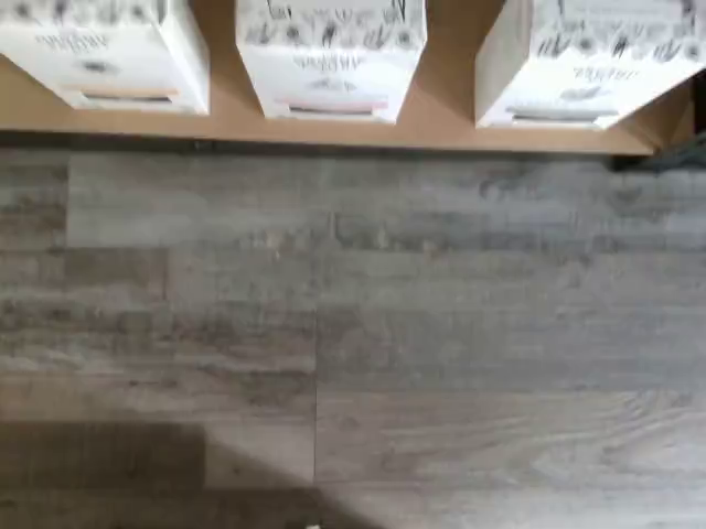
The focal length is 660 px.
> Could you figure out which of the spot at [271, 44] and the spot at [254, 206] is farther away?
spot at [254, 206]
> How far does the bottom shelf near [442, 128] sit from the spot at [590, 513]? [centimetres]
40.9
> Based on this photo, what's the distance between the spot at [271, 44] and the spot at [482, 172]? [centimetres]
31.9
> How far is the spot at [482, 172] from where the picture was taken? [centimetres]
68.6
